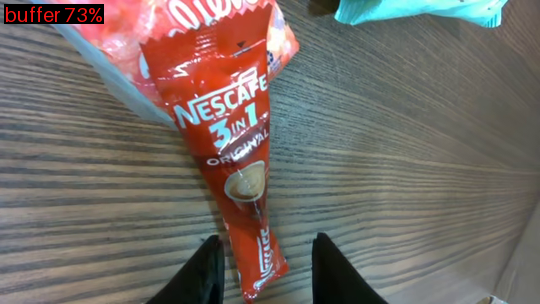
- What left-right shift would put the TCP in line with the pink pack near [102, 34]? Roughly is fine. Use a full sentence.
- Laterally, the pink pack near [102, 34] lies away from the gripper tips by 4 centimeters to the left.
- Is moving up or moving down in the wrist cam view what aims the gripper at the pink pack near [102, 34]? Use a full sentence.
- To aim directly at the pink pack near [102, 34], the end effector must shift, in its own camera frame, up.
